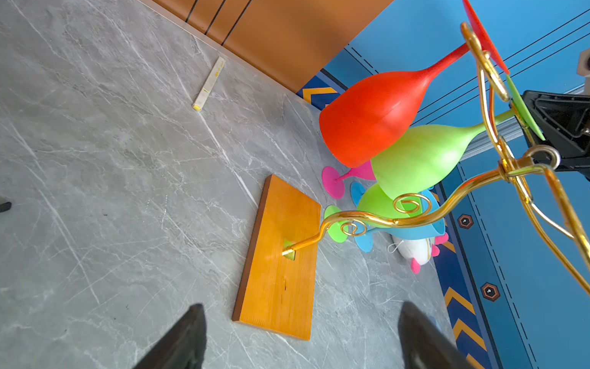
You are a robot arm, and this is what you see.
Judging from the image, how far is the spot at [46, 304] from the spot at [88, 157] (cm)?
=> Somewhere around 13.9 centimeters.
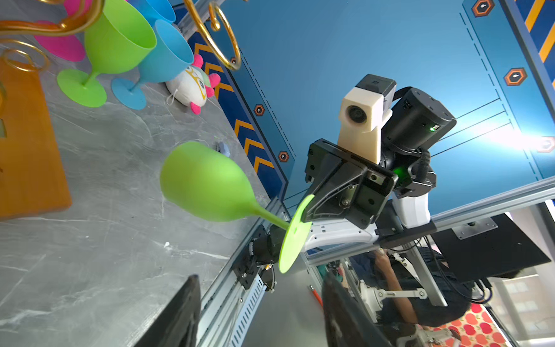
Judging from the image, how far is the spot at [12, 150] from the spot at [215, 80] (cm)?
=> Somewhere around 52.1 centimeters.
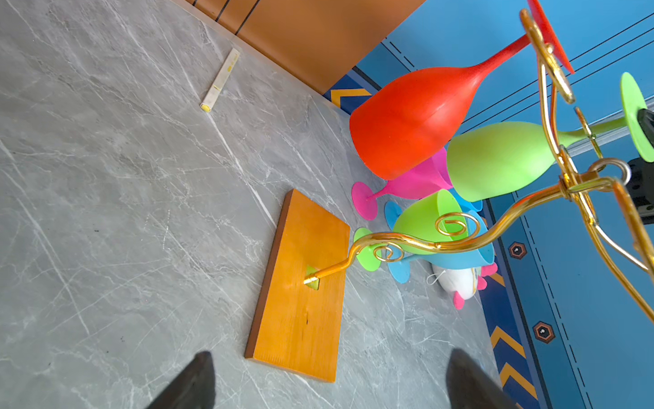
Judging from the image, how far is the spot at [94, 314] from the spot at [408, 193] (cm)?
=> Somewhere around 42.4 centimeters.
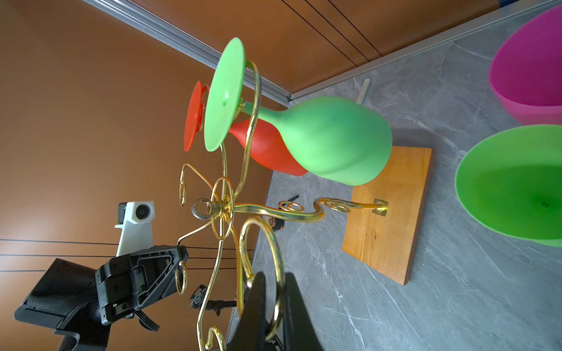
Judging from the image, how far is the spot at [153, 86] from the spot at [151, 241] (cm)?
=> Somewhere around 49.9 centimeters.
